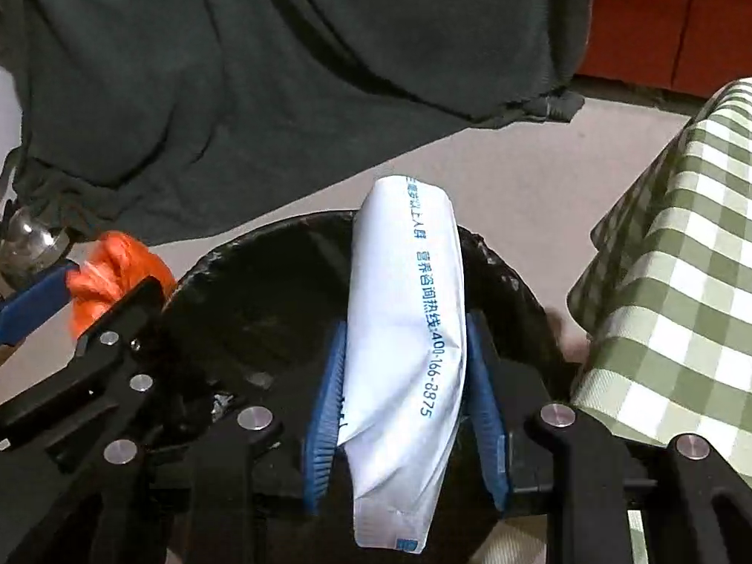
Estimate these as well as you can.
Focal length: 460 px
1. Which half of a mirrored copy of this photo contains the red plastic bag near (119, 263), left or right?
Right
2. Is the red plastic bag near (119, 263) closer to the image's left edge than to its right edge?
Yes
